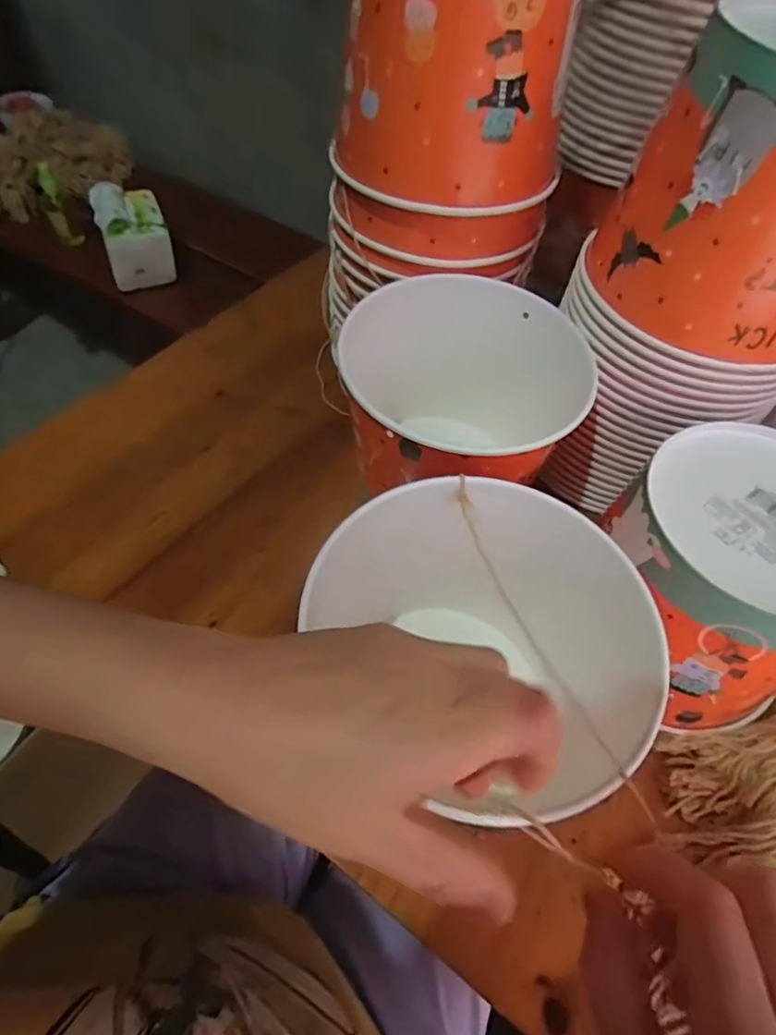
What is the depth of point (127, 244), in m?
0.867
